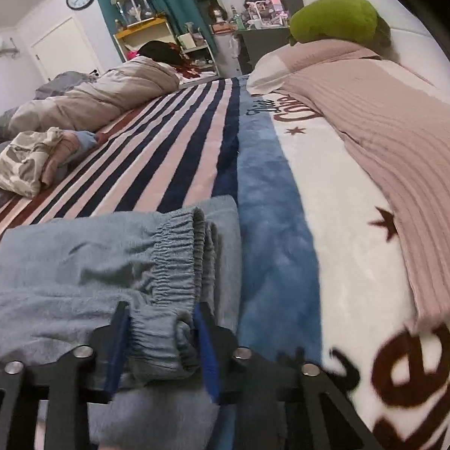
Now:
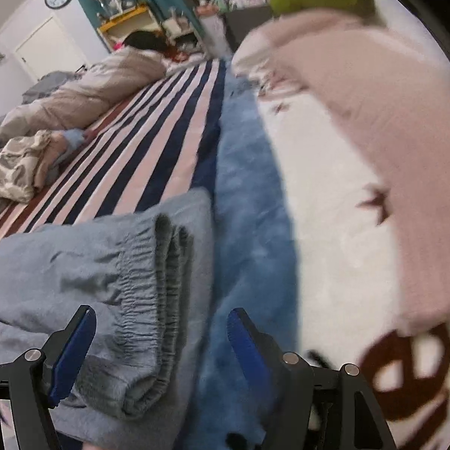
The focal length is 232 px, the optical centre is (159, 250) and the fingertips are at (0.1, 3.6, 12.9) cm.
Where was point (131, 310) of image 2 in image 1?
[164, 298]
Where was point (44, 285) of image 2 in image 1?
[60, 276]
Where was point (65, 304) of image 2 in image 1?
[86, 298]
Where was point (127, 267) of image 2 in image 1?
[163, 257]
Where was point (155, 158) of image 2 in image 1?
[173, 166]
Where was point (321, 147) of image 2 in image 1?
[336, 170]
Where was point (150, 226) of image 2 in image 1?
[189, 220]
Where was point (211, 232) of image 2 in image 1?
[239, 239]
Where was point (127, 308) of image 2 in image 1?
[159, 296]
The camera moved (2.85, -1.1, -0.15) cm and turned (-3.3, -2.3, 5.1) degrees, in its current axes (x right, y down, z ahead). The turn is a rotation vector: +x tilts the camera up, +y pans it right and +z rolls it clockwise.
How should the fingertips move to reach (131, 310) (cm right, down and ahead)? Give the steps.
Same point in image 1: (164, 298)
Lens distortion: small
Without the rotation = (164, 298) rotated by (3.3, 2.3, -5.1) degrees = (177, 283)
Disparity in x = 177 - 131 = 46 px
Pixels from centre = 177 - 159 = 18 px
Depth = (focal length * move right - pixels from centre * move ahead) / disparity = (232 * 2.85 - 18 * (-0.15)) / 46 = (661.2 - (-2.7)) / 46 = 663.9 / 46 = 14.4 cm
Right of the camera = (x - centre x) * depth / focal length = (131 - 159) * 14.4 / 232 = -1.7 cm
Down from the camera = (y - centre y) * depth / focal length = (310 - 250) * 14.4 / 232 = 3.7 cm
Offset = (right, down, depth) - fingertips = (-1.7, 3.7, 14.4) - (0.1, 3.6, 12.9) = (-1.8, 0.1, 1.5) cm
Between the fingers? maybe
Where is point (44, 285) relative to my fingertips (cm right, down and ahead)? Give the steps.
Same point in image 1: (60, 276)
Lens distortion: too large to triangulate
Depth ~ 19.7 cm
Right of the camera ~ -10.7 cm
Down from the camera ~ 3.3 cm
Offset = (right, down, depth) - fingertips = (-10.7, 3.3, 19.7) - (0.1, 3.6, 12.9) = (-10.8, -0.3, 6.8) cm
Between the fingers? no
